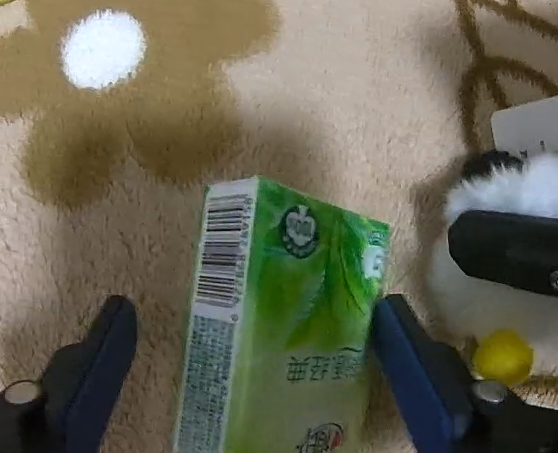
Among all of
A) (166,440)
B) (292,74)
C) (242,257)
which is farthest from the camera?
(292,74)

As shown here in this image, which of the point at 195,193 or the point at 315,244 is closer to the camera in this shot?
the point at 315,244

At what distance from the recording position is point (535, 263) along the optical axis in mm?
89

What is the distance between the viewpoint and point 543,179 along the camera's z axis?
0.101 metres

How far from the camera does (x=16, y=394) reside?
7.2cm

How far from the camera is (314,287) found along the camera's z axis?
104 mm

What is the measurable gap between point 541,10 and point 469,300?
0.136 meters

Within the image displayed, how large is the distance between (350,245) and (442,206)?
0.163ft

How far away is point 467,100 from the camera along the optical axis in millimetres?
149

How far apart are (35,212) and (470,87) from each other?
0.526ft

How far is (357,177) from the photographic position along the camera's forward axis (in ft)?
0.467

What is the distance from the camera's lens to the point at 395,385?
0.100m

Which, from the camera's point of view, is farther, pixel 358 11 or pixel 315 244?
pixel 358 11

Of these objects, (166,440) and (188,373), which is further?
(166,440)

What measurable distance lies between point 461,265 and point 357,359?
0.038 meters

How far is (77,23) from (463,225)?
15.2 cm

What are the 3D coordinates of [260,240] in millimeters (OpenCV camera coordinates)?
(-4, 3, 95)

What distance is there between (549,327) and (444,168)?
0.065 metres

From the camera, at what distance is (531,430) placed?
67 mm

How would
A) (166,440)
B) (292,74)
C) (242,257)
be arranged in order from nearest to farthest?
(242,257)
(166,440)
(292,74)

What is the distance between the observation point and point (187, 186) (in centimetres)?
13.8

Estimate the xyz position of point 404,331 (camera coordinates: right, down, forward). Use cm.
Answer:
(2.9, 2.4, 9.9)

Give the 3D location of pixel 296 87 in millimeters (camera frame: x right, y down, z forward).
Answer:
(6, -47, 146)
